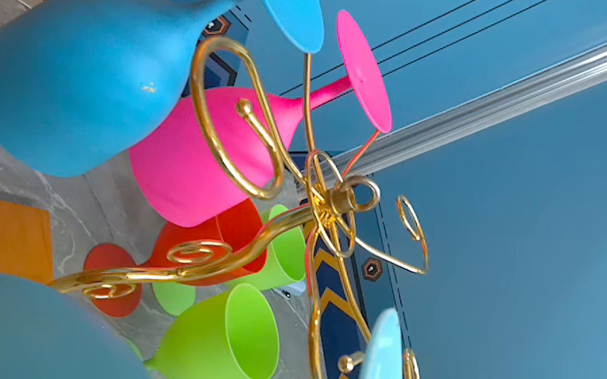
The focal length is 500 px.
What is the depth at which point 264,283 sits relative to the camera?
0.546 m

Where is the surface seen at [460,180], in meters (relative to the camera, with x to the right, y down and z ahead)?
(0.310, -0.013, 0.960)

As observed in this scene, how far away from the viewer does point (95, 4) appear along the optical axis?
24.4cm

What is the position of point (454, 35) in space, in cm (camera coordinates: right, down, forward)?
(24.0, -22.5, 78.5)

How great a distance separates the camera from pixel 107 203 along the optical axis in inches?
22.68

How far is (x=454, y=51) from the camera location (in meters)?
0.819

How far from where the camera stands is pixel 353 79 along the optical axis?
31.2 cm

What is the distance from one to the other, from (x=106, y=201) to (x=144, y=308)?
11.9 centimetres

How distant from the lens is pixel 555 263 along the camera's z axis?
0.830 meters

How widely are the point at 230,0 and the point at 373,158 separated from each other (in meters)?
0.818

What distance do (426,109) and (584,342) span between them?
1.570 feet

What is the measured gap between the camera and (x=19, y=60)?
0.242 metres

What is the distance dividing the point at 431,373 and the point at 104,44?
0.812 metres

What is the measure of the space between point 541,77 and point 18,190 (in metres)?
0.837

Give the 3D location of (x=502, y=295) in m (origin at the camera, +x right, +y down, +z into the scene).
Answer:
(0.361, 0.180, 0.858)

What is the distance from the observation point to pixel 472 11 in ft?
2.451

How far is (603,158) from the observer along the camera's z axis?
84.1 cm

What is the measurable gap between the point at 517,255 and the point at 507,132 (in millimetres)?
226
